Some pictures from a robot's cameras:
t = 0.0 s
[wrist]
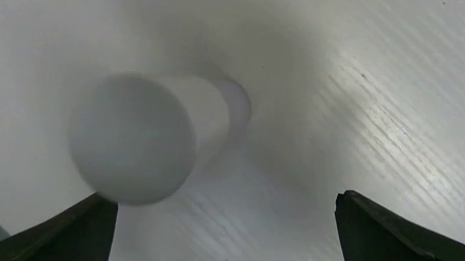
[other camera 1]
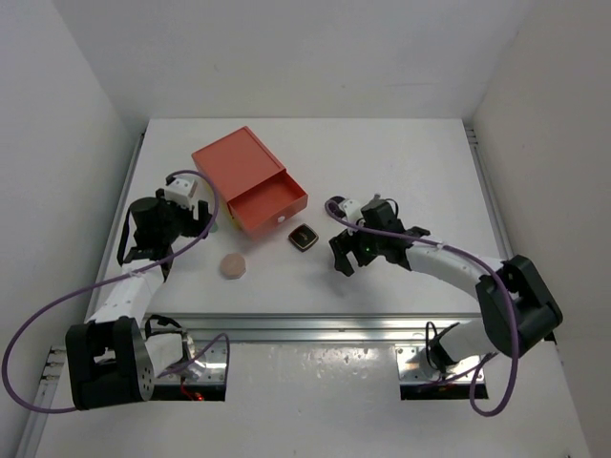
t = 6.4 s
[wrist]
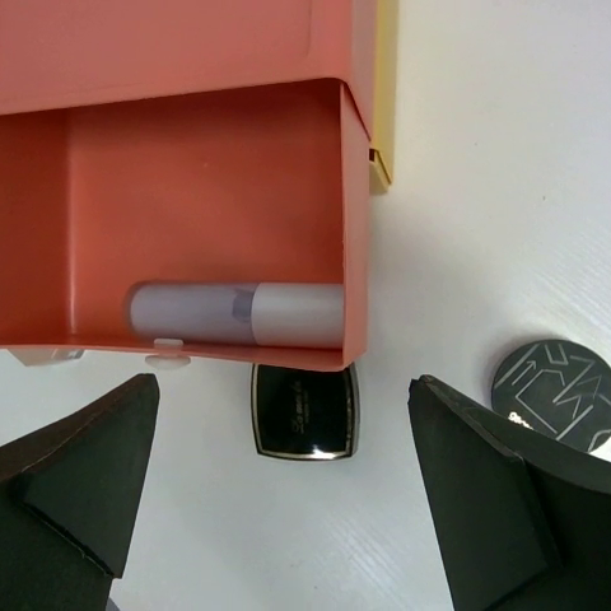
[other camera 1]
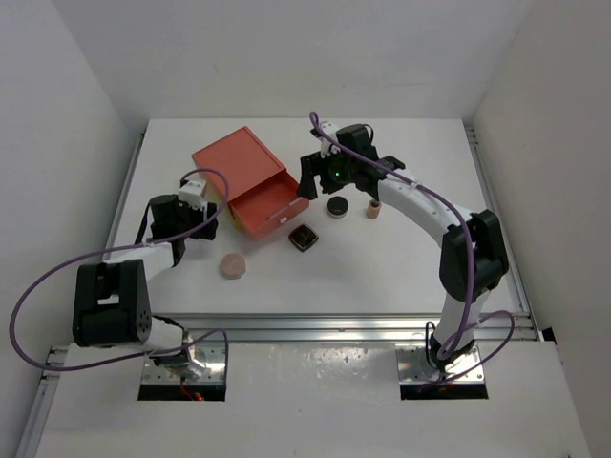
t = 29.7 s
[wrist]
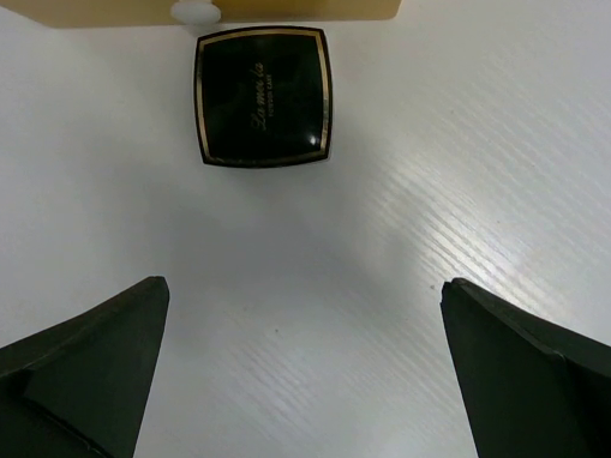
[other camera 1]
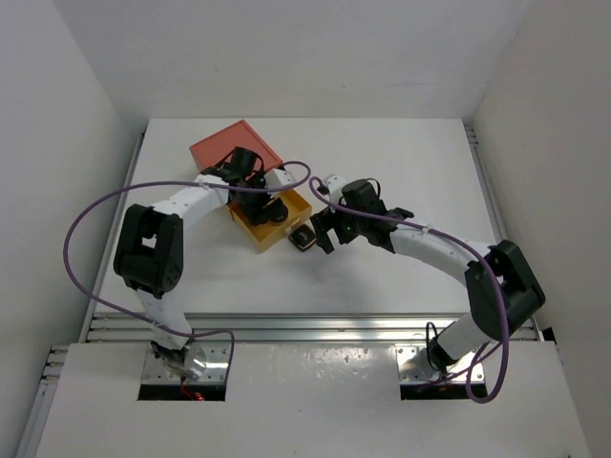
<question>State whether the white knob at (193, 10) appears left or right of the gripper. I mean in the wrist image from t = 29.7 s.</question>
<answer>For the white knob at (193, 10), it's left.</answer>
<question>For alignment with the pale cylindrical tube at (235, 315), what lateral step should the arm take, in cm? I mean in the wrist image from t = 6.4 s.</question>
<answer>Roughly 2.3 cm to the left for the pale cylindrical tube at (235, 315).</answer>
